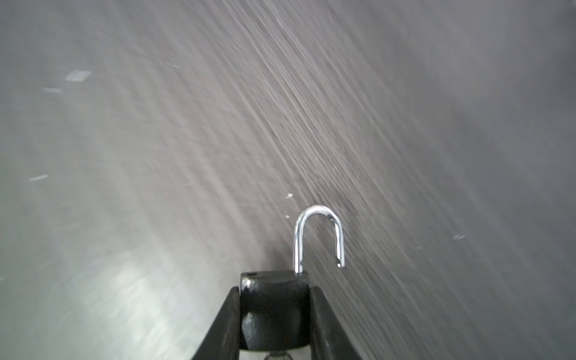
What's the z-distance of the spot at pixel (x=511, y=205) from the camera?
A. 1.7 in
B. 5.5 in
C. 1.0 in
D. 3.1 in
B.
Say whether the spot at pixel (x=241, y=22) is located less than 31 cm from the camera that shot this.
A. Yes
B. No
A.
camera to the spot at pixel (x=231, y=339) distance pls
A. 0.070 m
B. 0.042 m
A.
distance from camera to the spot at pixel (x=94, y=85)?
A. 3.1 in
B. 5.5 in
B.
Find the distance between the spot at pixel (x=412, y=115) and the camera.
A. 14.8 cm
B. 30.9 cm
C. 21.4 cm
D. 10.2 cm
A.
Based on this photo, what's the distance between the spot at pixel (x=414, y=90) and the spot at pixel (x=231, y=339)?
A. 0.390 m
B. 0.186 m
B.
